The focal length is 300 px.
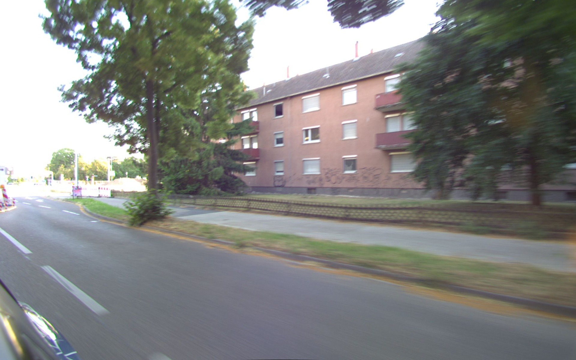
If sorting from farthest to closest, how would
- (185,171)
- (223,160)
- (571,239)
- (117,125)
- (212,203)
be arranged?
(223,160) > (185,171) > (212,203) > (117,125) > (571,239)

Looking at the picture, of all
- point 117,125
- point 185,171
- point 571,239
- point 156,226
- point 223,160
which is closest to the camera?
point 571,239

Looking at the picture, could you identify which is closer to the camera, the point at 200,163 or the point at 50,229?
the point at 50,229

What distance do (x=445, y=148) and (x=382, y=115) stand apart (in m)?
9.97

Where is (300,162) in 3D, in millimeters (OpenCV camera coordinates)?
(1542, -1505, 27486)

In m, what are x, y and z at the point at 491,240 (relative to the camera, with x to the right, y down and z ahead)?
(4.64, 1.33, 6.68)

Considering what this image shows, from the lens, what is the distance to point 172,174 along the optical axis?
2452cm

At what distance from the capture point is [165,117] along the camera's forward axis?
41.8 feet

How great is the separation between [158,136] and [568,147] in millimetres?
13719

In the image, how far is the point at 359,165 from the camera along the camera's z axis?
77.7 ft

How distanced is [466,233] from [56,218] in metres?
16.7

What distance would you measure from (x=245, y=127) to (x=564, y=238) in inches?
886

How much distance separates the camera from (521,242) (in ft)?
20.9

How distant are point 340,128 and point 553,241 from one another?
19.1 meters

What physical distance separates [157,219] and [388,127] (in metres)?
17.6

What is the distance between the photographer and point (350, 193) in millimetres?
24173

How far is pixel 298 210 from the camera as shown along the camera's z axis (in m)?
13.3

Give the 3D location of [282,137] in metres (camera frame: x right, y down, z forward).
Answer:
(-0.09, -3.87, 28.99)

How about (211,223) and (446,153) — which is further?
(446,153)

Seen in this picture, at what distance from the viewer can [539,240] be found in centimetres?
655

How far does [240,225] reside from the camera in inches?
395

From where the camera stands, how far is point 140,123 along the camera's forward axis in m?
12.6

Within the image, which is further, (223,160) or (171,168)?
(223,160)
